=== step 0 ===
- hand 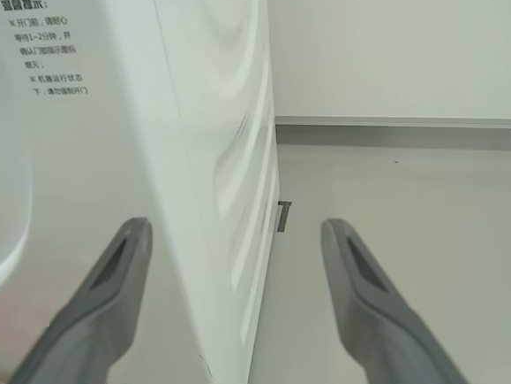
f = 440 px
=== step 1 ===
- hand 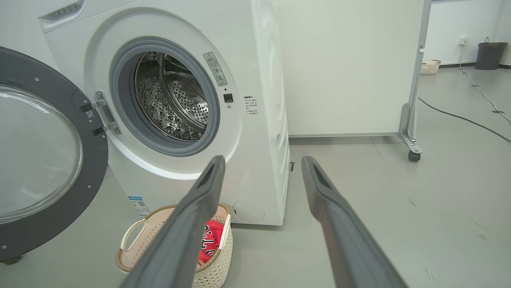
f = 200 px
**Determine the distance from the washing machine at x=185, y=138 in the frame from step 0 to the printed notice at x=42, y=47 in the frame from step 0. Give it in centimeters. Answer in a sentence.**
Taking depth into account, the washing machine at x=185, y=138 in the frame from step 0 and the printed notice at x=42, y=47 in the frame from step 0 are 9.7 cm apart.

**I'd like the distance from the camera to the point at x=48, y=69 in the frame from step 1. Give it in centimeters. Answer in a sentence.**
The range from the camera to the point at x=48, y=69 in the frame from step 1 is 41.0 cm.

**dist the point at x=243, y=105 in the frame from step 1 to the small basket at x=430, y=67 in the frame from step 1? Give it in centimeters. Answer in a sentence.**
The distance of the point at x=243, y=105 in the frame from step 1 from the small basket at x=430, y=67 in the frame from step 1 is about 263.1 cm.

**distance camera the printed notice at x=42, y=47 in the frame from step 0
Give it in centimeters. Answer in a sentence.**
The printed notice at x=42, y=47 in the frame from step 0 appears at a camera distance of 18.0 cm.

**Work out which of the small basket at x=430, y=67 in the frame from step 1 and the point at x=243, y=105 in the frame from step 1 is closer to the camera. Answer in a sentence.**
For the small basket at x=430, y=67 in the frame from step 1 versus the point at x=243, y=105 in the frame from step 1, closer to the camera is the point at x=243, y=105 in the frame from step 1.

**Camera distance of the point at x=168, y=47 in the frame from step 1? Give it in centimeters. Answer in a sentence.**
The point at x=168, y=47 in the frame from step 1 sits 42.1 cm from the camera.

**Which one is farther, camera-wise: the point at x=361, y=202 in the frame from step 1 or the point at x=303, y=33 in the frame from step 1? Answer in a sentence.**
Seen from the camera, of the point at x=361, y=202 in the frame from step 1 and the point at x=303, y=33 in the frame from step 1 the further one is the point at x=303, y=33 in the frame from step 1.

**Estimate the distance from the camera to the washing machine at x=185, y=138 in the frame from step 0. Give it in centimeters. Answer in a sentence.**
The camera depth at the washing machine at x=185, y=138 in the frame from step 0 is 25.9 cm.

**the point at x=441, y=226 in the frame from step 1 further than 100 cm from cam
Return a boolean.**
false

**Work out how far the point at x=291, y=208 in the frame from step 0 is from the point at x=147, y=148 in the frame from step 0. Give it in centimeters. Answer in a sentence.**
Taking depth into account, the point at x=291, y=208 in the frame from step 0 and the point at x=147, y=148 in the frame from step 0 are 53.5 cm apart.

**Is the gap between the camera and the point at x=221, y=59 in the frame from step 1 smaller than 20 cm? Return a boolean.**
false

